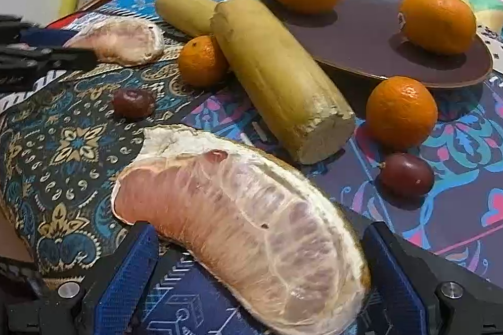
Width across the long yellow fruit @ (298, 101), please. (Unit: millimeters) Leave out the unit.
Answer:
35
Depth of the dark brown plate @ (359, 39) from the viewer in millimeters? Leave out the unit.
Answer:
223
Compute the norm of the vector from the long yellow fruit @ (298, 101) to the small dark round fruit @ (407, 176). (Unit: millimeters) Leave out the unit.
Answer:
58
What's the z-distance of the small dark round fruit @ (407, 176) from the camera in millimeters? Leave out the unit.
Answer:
126
